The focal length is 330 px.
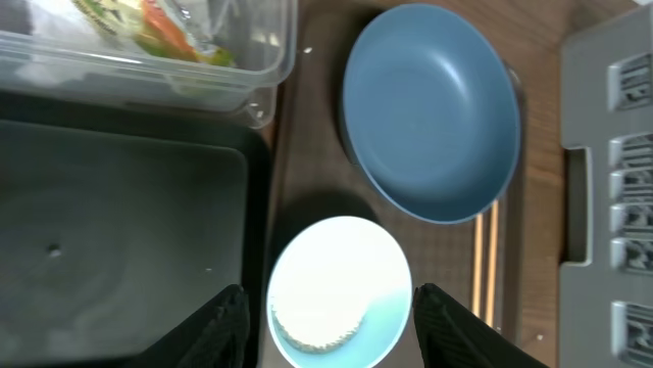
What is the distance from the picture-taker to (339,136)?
1.018 ft

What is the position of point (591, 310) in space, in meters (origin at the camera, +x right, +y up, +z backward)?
(0.312, -0.149, -0.390)

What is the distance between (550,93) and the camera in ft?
1.465

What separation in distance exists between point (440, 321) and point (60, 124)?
0.865ft

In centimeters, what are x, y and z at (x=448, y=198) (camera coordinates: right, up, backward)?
(11.9, -1.4, -33.2)

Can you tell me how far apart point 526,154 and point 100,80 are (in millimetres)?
448

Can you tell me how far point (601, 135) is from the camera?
15.91 inches

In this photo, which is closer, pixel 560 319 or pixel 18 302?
pixel 18 302

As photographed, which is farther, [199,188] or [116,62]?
[199,188]

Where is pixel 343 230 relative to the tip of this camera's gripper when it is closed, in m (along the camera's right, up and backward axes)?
(0.013, -0.004, -0.179)

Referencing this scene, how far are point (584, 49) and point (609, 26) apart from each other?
3.3cm

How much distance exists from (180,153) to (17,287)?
131 millimetres

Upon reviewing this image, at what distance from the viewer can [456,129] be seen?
0.364 m

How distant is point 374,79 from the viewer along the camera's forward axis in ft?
1.065

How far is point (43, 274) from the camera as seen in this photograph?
215mm

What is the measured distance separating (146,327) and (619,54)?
1.881 feet

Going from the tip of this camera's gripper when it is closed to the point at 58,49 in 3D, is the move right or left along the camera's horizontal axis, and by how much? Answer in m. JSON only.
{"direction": "left", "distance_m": 0.127}

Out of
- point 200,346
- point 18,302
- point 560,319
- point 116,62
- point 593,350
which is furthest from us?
point 560,319

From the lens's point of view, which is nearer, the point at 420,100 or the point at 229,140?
the point at 229,140

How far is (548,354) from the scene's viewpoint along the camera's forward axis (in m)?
0.408

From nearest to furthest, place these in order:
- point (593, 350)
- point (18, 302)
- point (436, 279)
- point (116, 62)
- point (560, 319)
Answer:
1. point (116, 62)
2. point (18, 302)
3. point (436, 279)
4. point (593, 350)
5. point (560, 319)

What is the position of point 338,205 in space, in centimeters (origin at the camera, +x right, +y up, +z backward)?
(0.8, -2.0, -30.5)

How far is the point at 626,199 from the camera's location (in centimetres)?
37.7

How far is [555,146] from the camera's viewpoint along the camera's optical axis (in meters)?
0.443

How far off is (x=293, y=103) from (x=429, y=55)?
0.519 feet

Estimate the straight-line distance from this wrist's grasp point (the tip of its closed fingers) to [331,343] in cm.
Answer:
21.2

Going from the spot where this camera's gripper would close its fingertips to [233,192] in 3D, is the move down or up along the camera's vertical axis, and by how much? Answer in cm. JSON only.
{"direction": "up", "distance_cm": 2.7}
